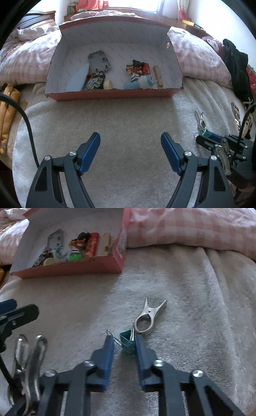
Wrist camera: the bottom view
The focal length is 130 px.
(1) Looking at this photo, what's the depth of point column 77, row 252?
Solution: About 19.7 cm.
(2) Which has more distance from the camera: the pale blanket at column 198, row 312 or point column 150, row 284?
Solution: Point column 150, row 284.
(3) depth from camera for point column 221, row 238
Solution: About 16.3 cm.
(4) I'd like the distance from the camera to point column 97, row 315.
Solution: About 15.6 cm.
